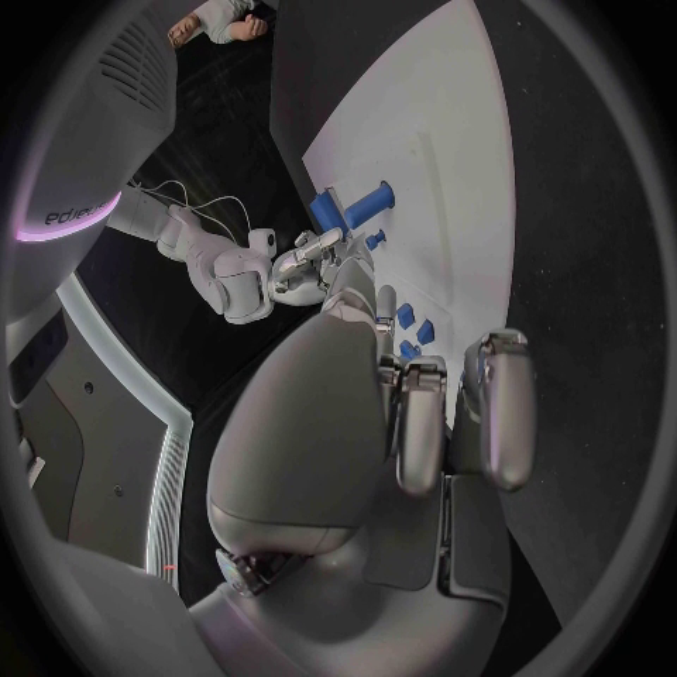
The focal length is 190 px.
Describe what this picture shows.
A wide-angle view past a grey robot hand shows a white surface with several blue objects on it, another robotic arm and hand beside it, and part of a person at the top.
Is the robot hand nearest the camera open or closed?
It looks open.
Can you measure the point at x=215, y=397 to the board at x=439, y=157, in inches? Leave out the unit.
67.6
